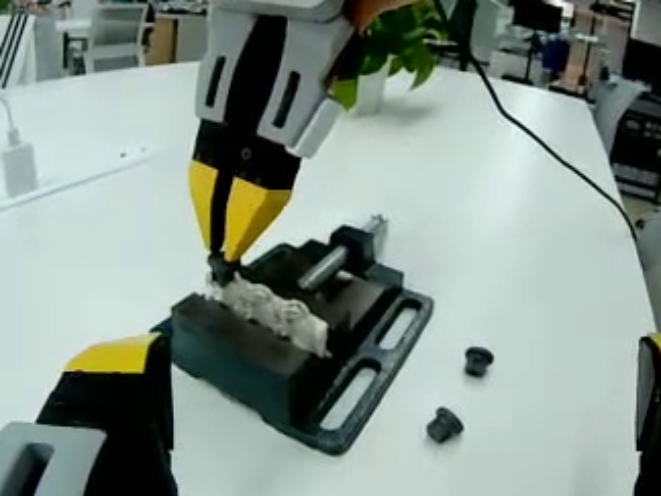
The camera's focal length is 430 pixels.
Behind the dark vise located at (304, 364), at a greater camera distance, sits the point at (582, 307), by 11.6cm.
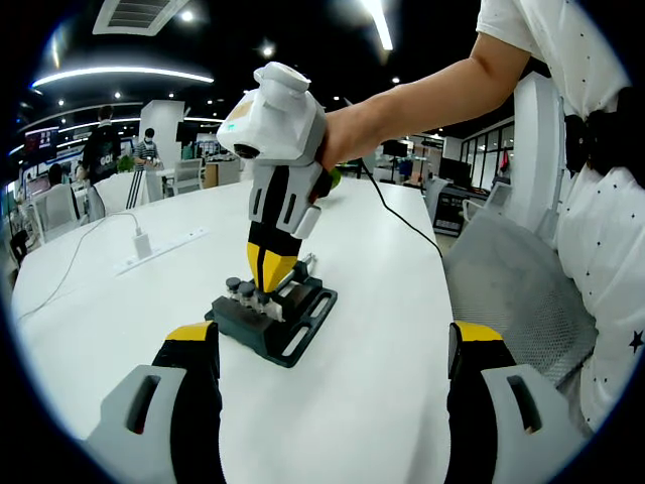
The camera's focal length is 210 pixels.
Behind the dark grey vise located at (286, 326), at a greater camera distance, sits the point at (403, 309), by 6.9cm.
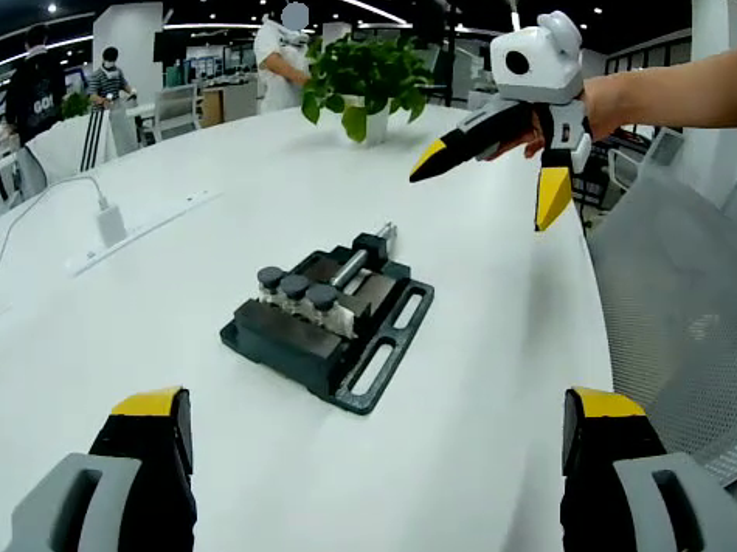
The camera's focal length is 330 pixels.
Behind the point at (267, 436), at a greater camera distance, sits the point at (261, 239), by 19.8cm.
